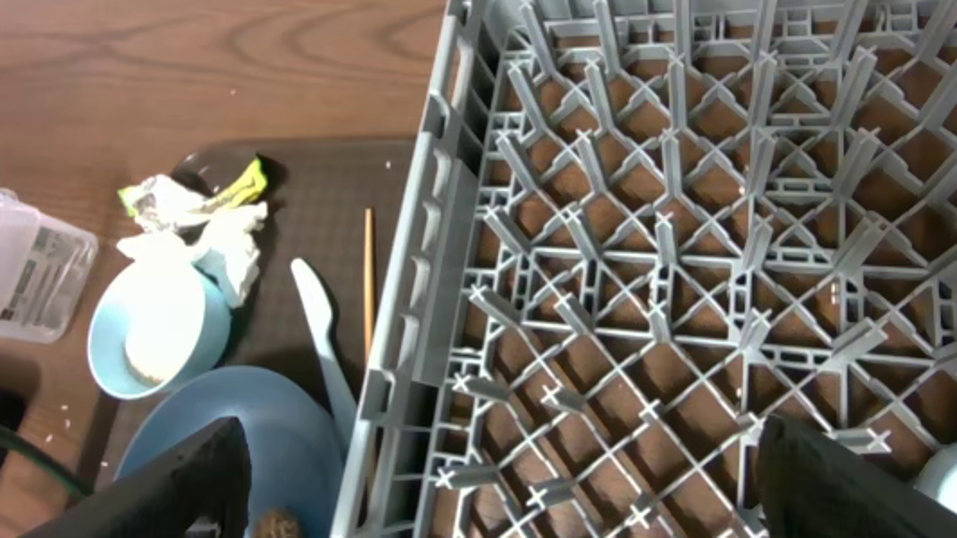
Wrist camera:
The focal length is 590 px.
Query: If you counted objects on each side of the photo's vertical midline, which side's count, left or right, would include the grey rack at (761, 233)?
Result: Right.
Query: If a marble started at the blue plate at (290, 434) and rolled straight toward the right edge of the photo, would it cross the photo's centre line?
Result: Yes.
